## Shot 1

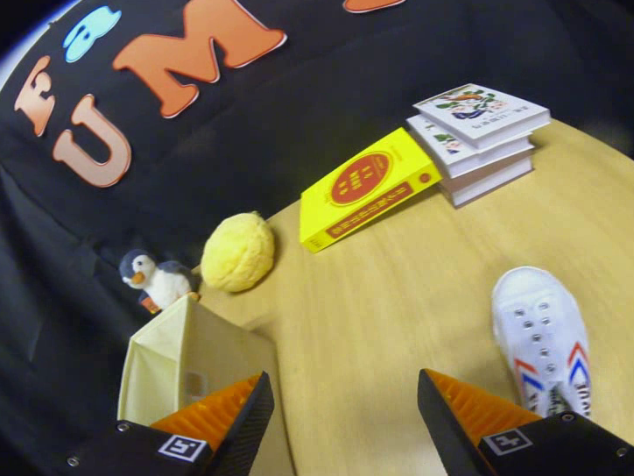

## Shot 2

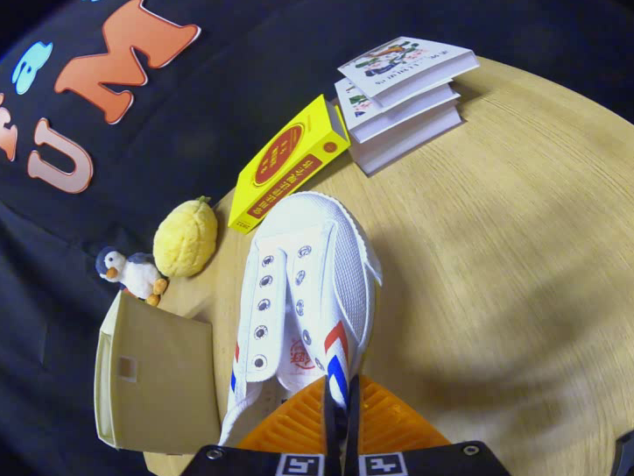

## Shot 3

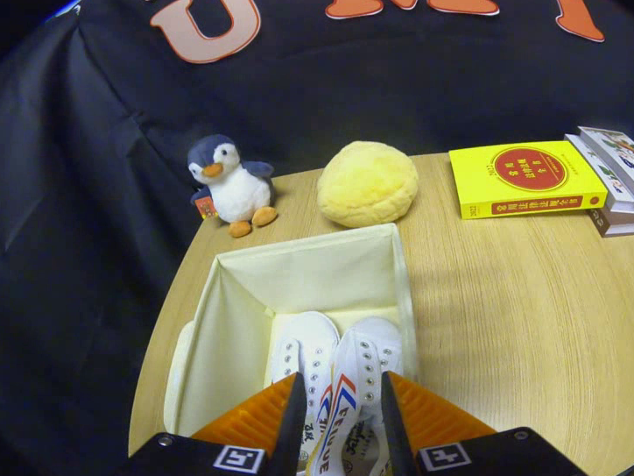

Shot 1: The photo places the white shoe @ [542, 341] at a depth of 17 cm.
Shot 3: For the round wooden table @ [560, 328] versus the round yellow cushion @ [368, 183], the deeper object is the round yellow cushion.
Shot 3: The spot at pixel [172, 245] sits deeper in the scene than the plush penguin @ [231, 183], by 39 cm.
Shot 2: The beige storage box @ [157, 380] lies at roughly 29 cm from the camera.
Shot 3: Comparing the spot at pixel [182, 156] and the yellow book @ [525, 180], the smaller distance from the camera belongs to the yellow book @ [525, 180].
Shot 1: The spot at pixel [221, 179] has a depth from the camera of 75 cm.
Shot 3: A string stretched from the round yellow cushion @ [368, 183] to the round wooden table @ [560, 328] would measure 35 cm.
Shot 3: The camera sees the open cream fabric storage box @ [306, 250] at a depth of 27 cm.
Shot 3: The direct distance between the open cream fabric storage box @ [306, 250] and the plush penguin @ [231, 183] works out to 32 cm.
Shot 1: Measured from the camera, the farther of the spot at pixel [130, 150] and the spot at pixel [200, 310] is the spot at pixel [130, 150].
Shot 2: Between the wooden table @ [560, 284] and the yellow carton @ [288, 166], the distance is 37 cm.
